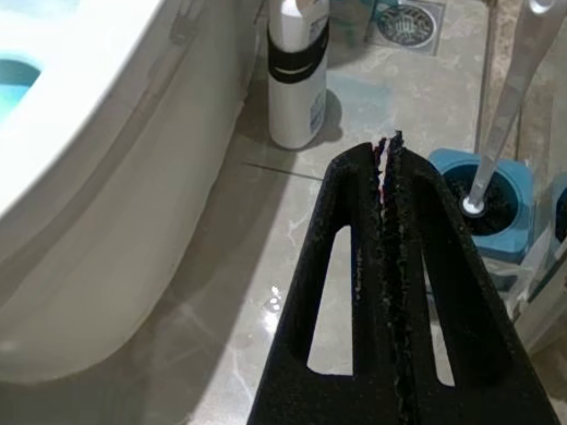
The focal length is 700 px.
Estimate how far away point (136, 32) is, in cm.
44.0
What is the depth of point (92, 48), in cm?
43.1
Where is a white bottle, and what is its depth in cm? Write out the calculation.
Position in the image: (299, 1)
Edges: (268, 49), (325, 49)
Span in the image = 325 - 268 = 57 px
Physical span: about 6.0 cm
Distance from the camera = focal length * physical span / span in the image = 700 * 6.0 / 57 = 73.7 cm
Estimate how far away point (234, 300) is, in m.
0.768
